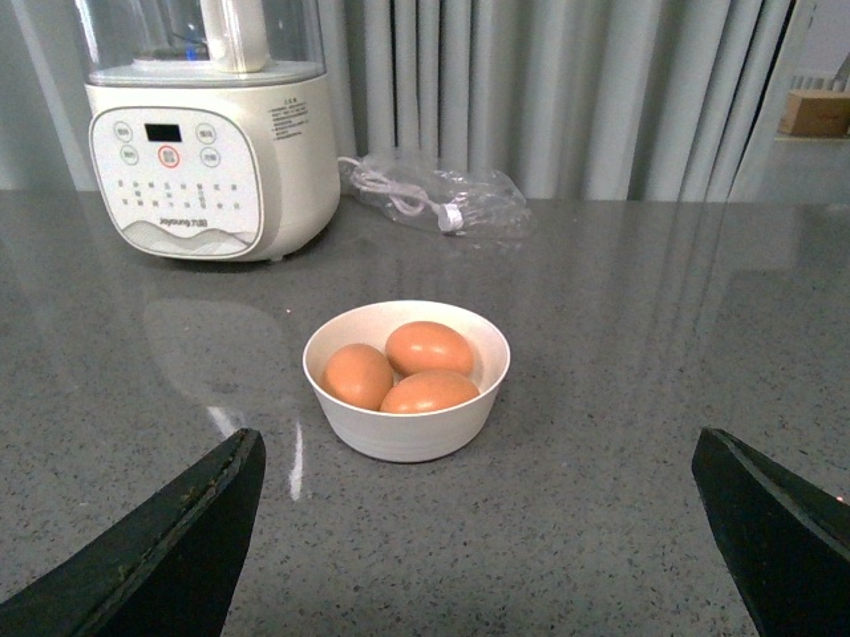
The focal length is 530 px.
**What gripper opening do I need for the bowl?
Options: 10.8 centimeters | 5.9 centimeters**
10.8 centimeters

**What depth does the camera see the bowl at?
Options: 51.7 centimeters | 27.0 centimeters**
27.0 centimeters

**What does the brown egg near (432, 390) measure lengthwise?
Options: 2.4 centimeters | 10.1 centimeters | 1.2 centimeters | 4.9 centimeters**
4.9 centimeters

